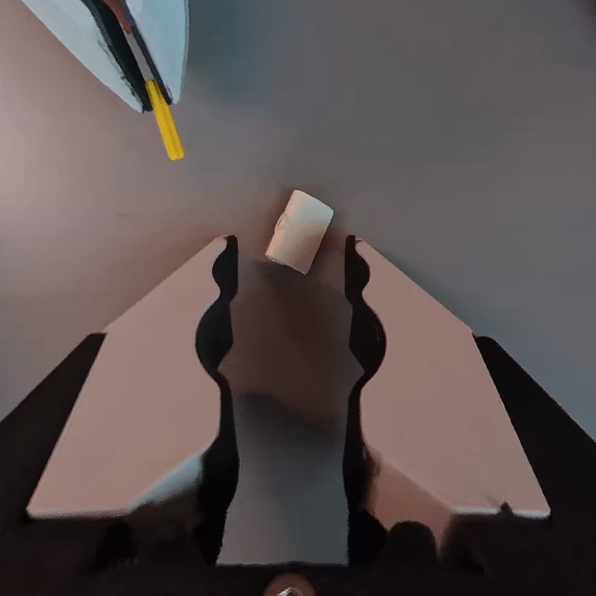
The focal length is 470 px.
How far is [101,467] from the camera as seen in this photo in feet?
0.226

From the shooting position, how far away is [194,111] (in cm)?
16.7

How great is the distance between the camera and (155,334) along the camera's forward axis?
3.70 inches

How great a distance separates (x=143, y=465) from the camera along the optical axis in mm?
69

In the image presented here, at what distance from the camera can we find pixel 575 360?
146 millimetres

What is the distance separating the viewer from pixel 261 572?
0.177 ft

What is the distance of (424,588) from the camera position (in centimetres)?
5.3

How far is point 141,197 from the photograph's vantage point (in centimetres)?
16.5

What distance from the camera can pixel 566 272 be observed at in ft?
0.490
